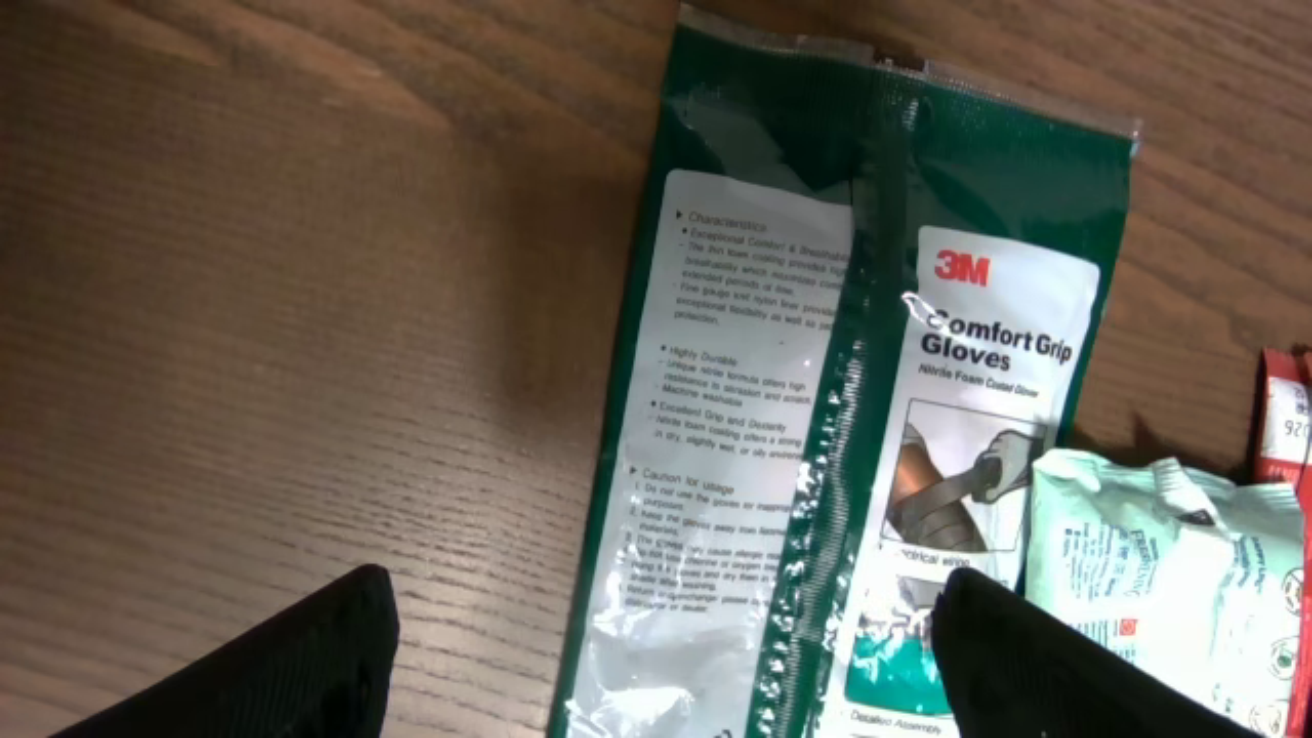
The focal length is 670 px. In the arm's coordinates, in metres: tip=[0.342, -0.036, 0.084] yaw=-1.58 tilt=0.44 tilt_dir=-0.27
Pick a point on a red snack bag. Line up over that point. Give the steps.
Red snack bag: at (1282, 398)
Where the gripper would land: (618, 486)
Offset right in the picture ≈ 0.202 m
Offset up in the picture ≈ 0.024 m
Picture right, in the arm's axes = (cos(yaw), sin(yaw)) = (cos(-1.58), sin(-1.58)) = (-0.009, -1.000)
Picture up, in the arm's axes = (-sin(yaw), cos(yaw)) = (1.000, -0.009)
Move = offset right × picture right + offset up × picture up = 0.202 × (-0.009, -1.000) + 0.024 × (1.000, -0.009) = (0.022, -0.202) m
New position = tip + move = (0.342, -0.036) + (0.022, -0.202) = (0.364, -0.238) m
Distance to move = √(0.022² + (-0.202)²) = 0.203 m
Already lined up (within 0.02 m)? 0.203 ≥ 0.02, so no
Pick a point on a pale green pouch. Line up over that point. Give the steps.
Pale green pouch: at (1163, 564)
Where the gripper would land: (618, 486)
Offset right in the picture ≈ 0.149 m
Offset up in the picture ≈ -0.021 m
Picture right, in the arm's axes = (cos(yaw), sin(yaw)) = (cos(-1.58), sin(-1.58)) = (-0.009, -1.000)
Picture up, in the arm's axes = (-sin(yaw), cos(yaw)) = (1.000, -0.009)
Move = offset right × picture right + offset up × picture up = 0.149 × (-0.009, -1.000) + (-0.021) × (1.000, -0.009) = (-0.022, -0.149) m
New position = tip + move = (0.342, -0.036) + (-0.022, -0.149) = (0.320, -0.185) m
Distance to move = √((-0.022)² + (-0.149)²) = 0.151 m
Already lined up (within 0.02 m)? 0.151 ≥ 0.02, so no
